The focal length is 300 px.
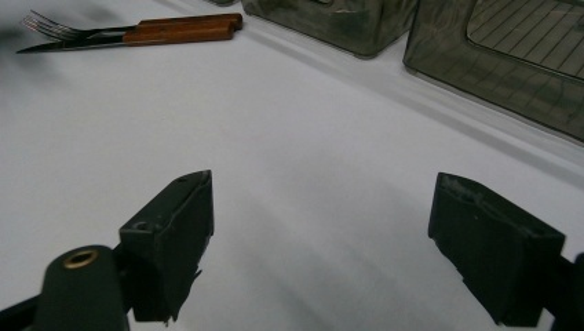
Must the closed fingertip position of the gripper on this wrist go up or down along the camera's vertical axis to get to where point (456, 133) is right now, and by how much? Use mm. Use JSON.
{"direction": "up", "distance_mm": 25}

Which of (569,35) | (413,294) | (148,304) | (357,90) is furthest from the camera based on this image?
(569,35)

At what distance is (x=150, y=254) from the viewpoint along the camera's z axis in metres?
0.062

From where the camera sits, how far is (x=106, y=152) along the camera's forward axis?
0.603 ft

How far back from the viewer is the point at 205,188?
0.087 m

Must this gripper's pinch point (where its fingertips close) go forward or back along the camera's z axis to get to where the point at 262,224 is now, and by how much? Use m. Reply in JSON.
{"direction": "forward", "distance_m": 0.029}

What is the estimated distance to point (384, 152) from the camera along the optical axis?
16.3cm

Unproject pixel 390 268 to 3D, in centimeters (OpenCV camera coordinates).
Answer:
(4.1, 4.2, 12.3)

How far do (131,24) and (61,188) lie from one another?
0.670ft

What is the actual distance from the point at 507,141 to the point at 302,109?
0.117 m

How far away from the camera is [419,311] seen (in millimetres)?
112

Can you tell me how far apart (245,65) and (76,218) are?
0.491 feet

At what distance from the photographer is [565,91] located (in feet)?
0.487

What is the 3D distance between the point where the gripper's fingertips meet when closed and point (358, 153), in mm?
60

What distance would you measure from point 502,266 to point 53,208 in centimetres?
19.9

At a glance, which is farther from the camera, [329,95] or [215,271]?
[329,95]

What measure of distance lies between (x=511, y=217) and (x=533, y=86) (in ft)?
0.428

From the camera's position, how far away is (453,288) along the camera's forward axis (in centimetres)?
11.5

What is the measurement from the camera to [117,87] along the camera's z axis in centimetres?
22.9

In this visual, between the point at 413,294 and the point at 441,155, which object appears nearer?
the point at 413,294

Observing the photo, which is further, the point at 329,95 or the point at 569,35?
the point at 569,35

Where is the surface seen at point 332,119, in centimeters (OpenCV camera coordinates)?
(2.5, -2.8, 18.3)

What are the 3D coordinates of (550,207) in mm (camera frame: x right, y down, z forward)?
(117, 19, 135)

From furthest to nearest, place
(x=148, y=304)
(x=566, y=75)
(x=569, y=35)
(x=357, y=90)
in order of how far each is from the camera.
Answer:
(x=569, y=35), (x=357, y=90), (x=566, y=75), (x=148, y=304)

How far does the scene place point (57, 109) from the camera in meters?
0.218

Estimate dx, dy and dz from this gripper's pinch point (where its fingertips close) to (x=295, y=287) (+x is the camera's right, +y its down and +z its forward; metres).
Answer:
(-0.007, 0.043, 0.009)

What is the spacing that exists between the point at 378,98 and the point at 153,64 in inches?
7.18
